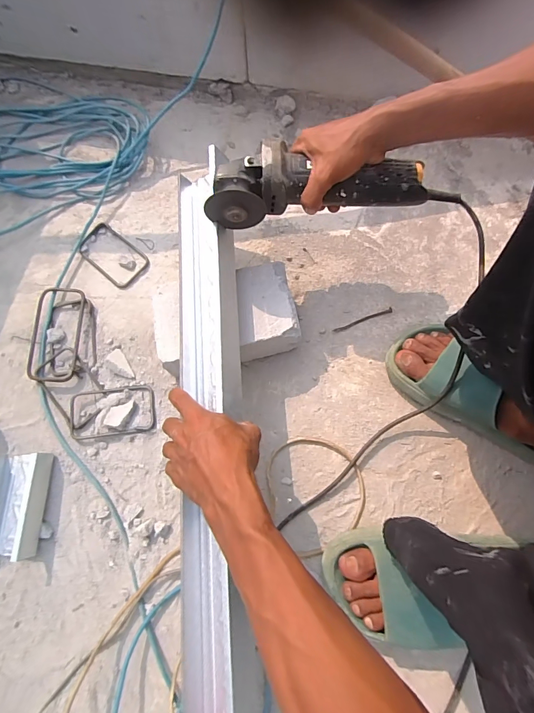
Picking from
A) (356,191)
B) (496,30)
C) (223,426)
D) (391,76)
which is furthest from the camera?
(391,76)

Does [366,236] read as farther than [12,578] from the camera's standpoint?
Yes

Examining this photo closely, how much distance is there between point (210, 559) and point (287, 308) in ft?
1.056

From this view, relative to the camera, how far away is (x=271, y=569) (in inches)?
10.52

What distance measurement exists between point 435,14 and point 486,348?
52.5cm

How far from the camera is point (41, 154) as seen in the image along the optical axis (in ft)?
2.217

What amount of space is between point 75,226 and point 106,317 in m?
0.193

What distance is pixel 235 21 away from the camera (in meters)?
0.587

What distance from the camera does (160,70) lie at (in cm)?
69.6

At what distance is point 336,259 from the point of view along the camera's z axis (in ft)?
1.982

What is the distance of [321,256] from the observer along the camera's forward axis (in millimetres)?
607

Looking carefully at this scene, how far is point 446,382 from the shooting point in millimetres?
472

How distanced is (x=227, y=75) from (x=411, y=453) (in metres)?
0.735

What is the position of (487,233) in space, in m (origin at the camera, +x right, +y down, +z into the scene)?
(0.373, -0.207, 0.615)

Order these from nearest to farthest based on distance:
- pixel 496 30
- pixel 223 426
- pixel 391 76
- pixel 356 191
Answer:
pixel 223 426 → pixel 356 191 → pixel 496 30 → pixel 391 76

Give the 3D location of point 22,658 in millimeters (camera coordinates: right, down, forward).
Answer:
(-308, 381, 458)

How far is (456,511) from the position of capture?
19.54 inches

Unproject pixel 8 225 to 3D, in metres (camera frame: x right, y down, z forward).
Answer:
(-0.455, -0.231, 0.640)

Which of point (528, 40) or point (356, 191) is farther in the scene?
point (528, 40)

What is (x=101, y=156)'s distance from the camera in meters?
0.676

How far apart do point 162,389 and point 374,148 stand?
0.424m

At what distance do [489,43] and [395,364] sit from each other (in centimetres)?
51.6

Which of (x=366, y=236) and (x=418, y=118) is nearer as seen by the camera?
(x=418, y=118)
